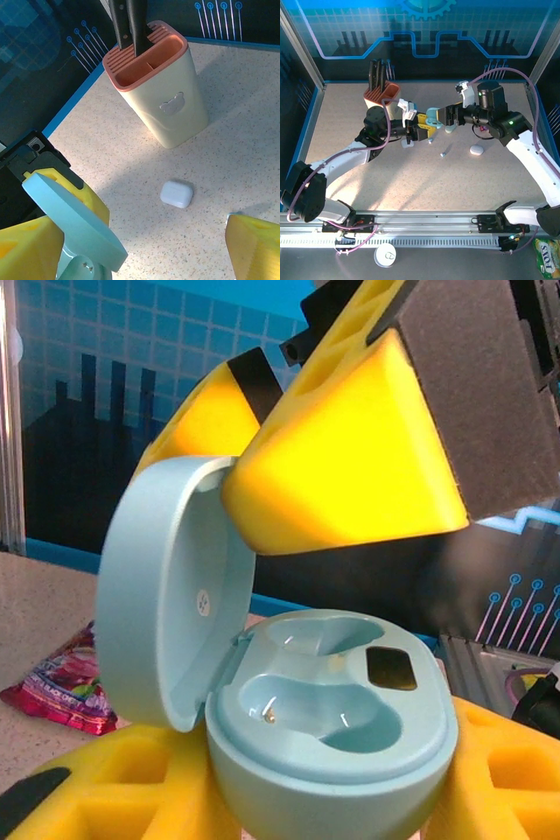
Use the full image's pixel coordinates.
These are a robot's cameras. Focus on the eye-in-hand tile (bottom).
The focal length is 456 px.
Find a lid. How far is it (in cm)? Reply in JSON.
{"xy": [162, 595], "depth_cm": 5.1}
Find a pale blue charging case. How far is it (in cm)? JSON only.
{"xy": [331, 729], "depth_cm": 6.9}
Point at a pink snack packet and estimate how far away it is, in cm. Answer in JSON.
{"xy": [63, 683], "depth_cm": 42.9}
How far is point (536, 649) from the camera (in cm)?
74.5
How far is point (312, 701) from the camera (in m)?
0.070
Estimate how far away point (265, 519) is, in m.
0.078
